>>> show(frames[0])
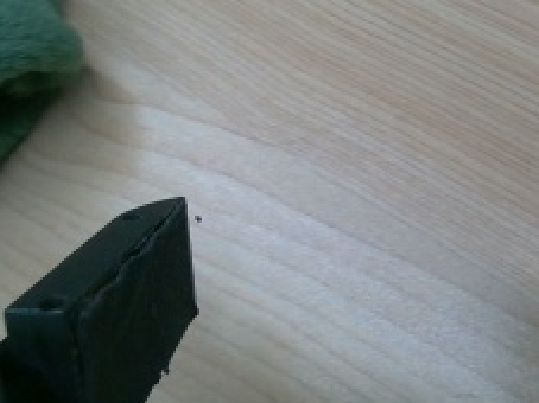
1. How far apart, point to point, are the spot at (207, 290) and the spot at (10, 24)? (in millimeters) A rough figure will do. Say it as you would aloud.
eighty-five millimetres
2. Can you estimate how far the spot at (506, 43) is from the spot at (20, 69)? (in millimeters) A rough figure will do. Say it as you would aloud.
one hundred thirty-seven millimetres
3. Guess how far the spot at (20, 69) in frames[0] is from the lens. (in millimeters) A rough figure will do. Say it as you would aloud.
one hundred forty-six millimetres
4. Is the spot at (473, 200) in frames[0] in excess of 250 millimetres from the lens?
no
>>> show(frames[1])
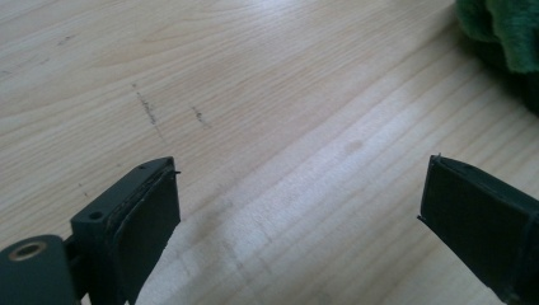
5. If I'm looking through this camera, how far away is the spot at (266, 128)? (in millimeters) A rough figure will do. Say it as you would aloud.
one hundred thirty-eight millimetres
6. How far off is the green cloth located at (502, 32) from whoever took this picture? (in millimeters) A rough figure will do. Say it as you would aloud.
one hundred twenty-five millimetres
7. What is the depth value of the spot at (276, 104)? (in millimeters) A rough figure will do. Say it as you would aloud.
one hundred forty-three millimetres
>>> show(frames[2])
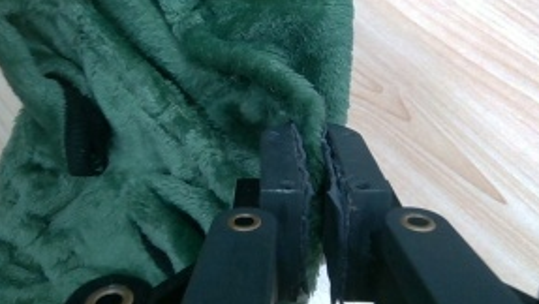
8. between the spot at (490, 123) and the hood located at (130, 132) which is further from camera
the spot at (490, 123)
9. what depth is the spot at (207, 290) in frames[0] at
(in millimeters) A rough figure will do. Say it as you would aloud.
one hundred thirty-nine millimetres
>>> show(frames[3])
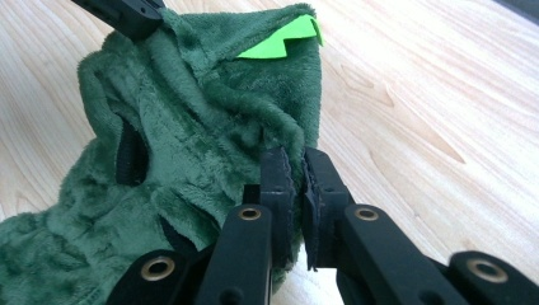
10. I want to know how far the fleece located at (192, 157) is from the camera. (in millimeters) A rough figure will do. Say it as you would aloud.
one hundred thirty-three millimetres
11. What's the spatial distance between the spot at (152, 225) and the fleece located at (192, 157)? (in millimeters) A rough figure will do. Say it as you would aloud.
forty-nine millimetres
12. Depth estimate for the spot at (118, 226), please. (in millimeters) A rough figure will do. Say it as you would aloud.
one hundred sixty-two millimetres
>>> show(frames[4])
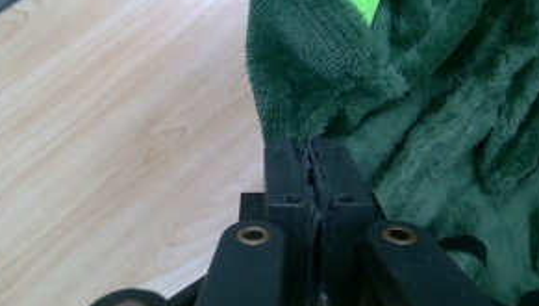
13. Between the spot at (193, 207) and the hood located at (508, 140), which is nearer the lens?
the hood located at (508, 140)
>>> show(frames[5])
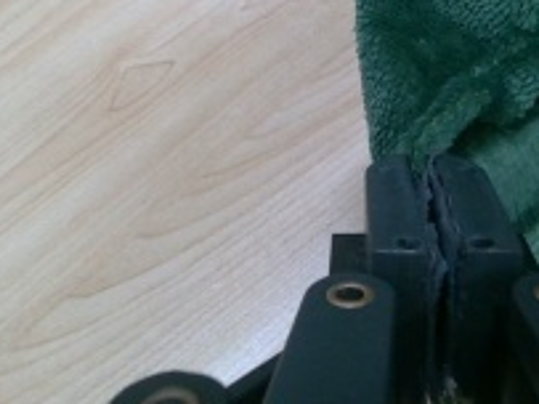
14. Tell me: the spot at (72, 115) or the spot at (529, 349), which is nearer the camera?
the spot at (529, 349)
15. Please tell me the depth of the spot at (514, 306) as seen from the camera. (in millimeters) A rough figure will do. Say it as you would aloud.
sixty-five millimetres
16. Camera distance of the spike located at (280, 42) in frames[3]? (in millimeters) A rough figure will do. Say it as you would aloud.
one hundred fourteen millimetres
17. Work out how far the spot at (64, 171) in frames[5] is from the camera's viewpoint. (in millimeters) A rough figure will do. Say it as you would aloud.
two hundred thirty-three millimetres
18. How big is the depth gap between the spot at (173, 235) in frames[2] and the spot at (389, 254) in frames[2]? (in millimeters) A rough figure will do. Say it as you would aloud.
fifty-five millimetres
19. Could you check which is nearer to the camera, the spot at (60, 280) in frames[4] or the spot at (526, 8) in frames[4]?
the spot at (526, 8) in frames[4]
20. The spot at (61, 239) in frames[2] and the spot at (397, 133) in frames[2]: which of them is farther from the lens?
the spot at (397, 133) in frames[2]
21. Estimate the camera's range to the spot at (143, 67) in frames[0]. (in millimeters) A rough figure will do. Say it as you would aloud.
one hundred seventy-two millimetres
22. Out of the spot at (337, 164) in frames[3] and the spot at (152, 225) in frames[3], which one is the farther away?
the spot at (337, 164) in frames[3]
